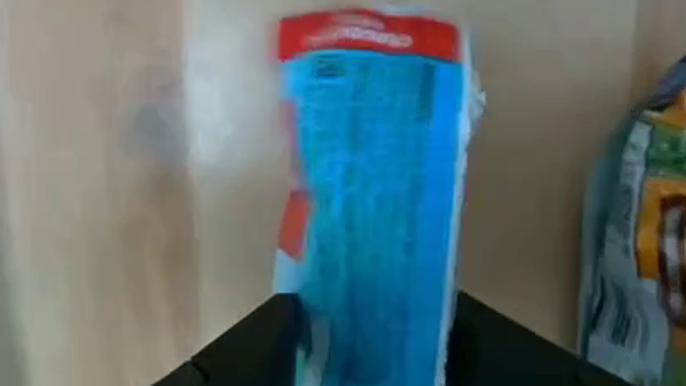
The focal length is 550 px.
Estimate the distance from the camera to point (x=348, y=249). I need it in millimetres. No need to be exact.
94 millimeters.
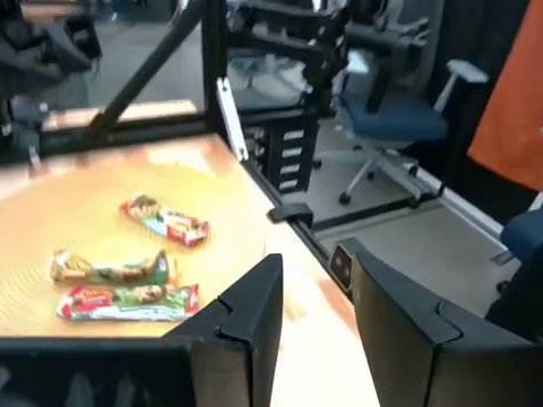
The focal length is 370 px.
Estimate the distance from the camera to point (x=60, y=283). I need it in millimetres. No need to be exact.
405 millimeters.
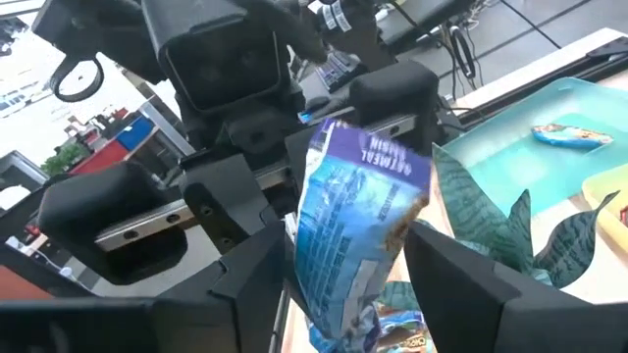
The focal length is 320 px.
Estimate the distance from the camera to point (x=435, y=328). I need it in millimetres. No need to be exact.
85 millimeters.
